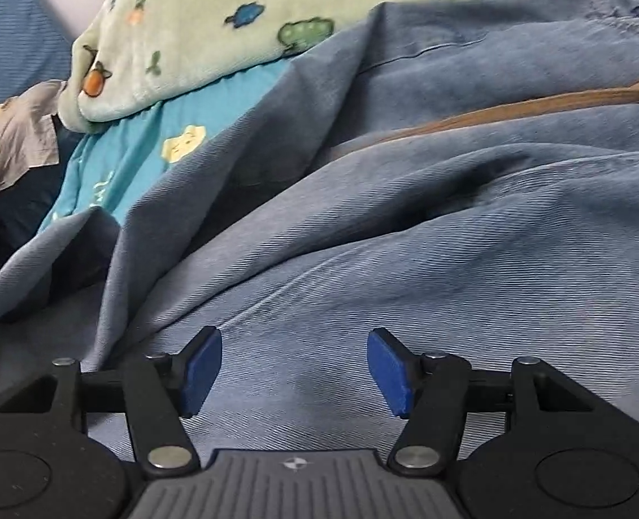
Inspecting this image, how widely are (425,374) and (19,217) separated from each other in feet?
3.699

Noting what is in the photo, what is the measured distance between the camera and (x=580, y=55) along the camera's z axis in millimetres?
176

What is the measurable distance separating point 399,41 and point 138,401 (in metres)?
0.297

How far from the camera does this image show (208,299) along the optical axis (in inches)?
6.90

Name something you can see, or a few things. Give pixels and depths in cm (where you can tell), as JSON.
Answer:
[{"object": "blue denim garment", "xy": [466, 232]}, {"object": "brown strap", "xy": [551, 103], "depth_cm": 17.8}]

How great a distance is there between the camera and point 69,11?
0.909 m

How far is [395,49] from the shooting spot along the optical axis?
0.281 m

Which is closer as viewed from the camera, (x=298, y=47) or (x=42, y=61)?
(x=298, y=47)

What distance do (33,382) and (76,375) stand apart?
0.035ft

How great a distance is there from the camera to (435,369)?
93mm

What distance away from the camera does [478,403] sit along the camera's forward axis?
8.8cm

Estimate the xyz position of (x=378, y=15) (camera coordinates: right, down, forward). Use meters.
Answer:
(0.048, -0.187, 0.284)

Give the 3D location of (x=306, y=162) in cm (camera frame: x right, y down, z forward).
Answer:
(-0.8, -5.8, 24.8)

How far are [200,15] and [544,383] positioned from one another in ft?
1.947

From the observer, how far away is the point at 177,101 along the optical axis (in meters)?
0.538

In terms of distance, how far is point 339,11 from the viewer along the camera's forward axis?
16.74 inches

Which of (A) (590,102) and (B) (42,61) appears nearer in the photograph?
(A) (590,102)

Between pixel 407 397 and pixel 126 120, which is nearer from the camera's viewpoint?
pixel 407 397
